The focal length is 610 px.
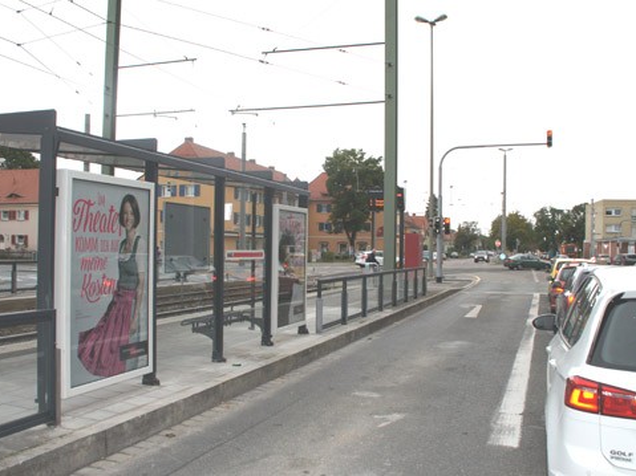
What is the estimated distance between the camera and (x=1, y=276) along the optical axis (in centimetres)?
1686

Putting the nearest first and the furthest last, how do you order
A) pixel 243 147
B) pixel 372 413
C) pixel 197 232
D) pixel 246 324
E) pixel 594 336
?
pixel 594 336
pixel 372 413
pixel 197 232
pixel 246 324
pixel 243 147

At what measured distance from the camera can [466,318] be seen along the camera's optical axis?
47.9 ft

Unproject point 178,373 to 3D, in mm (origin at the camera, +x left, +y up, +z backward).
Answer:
(1583, -1544, -7064)

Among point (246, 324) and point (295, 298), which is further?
point (246, 324)

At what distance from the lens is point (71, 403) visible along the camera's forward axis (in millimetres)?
5597

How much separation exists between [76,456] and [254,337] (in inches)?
209

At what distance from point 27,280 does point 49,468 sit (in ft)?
50.3

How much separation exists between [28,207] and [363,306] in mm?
53084

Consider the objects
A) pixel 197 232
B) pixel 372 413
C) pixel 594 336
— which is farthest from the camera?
pixel 197 232

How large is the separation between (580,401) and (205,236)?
6.90 metres

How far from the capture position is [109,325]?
5645 millimetres

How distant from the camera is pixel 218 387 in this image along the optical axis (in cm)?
650

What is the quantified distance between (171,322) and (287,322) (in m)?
2.94

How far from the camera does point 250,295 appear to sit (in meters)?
9.96

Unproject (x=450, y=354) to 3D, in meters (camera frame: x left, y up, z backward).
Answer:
(-2.09, -1.84, -9.51)

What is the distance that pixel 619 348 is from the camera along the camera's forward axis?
3.09 metres

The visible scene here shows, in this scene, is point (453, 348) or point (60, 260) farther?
point (453, 348)

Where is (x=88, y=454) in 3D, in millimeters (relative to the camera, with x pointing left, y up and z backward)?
(1718, -1623, -4685)

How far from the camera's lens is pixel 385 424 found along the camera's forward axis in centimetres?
570

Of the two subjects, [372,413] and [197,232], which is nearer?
[372,413]

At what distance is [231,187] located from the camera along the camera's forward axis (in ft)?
30.5

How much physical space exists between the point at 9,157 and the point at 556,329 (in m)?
73.0
